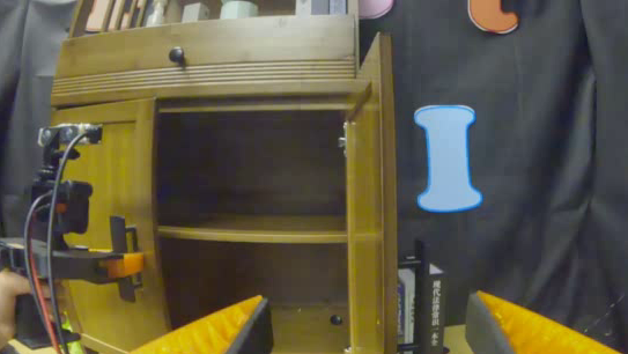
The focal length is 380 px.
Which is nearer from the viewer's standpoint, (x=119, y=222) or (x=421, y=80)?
(x=119, y=222)

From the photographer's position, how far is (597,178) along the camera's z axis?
90.3cm

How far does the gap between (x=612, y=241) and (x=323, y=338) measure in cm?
86.5

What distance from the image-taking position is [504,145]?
37.42 inches

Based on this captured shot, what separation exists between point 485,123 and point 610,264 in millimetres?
631

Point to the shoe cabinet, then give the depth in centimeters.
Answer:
(227,185), 91.2 centimeters

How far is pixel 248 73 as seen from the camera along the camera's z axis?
1.759ft

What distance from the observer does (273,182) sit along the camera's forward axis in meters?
0.915

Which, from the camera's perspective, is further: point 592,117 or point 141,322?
point 592,117

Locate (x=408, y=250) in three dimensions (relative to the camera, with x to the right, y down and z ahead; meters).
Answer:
(0.244, 0.223, 0.938)

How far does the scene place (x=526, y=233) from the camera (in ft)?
3.080

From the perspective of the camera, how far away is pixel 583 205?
0.920 meters

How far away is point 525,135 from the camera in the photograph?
0.935 meters

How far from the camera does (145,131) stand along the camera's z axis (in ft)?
1.778

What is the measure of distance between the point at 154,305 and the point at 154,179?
23.2cm

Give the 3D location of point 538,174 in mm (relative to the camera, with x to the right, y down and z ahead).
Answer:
(640, 1, 927)

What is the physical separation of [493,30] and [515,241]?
0.740 metres
